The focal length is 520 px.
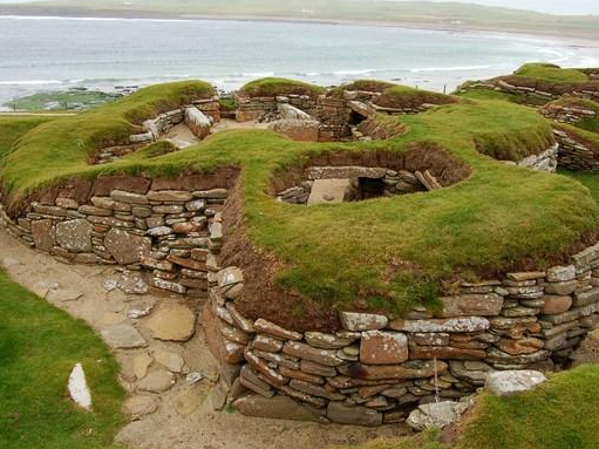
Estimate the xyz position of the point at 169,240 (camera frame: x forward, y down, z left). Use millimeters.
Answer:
(11842, 373, 2945)

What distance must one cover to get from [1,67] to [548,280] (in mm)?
74065

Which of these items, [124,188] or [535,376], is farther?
[124,188]

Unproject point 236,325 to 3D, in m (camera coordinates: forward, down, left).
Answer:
(8.42, 1.63, 1.02)

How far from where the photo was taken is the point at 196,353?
9.92 meters

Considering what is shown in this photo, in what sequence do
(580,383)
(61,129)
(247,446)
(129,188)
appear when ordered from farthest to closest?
(61,129) → (129,188) → (247,446) → (580,383)

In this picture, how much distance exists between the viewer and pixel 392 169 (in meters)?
13.4

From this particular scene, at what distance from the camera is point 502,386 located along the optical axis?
6.27m

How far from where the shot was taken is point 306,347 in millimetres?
7694

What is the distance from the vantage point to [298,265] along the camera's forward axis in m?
8.31

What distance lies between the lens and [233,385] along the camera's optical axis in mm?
8539

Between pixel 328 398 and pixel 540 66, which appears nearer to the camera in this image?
pixel 328 398

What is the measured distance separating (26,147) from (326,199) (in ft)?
33.6

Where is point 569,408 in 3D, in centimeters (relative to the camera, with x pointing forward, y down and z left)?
(613, 217, -318)

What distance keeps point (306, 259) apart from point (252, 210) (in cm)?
224

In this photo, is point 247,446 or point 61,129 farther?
point 61,129

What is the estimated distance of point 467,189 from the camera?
10.7m

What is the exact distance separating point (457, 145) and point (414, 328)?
7.06 meters

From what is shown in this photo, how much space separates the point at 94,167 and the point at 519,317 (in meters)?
10.4

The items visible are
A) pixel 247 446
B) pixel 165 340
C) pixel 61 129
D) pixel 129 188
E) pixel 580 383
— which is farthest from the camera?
pixel 61 129

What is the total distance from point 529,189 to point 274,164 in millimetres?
5583

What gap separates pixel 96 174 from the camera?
41.5ft

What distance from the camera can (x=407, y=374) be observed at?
7.69 metres
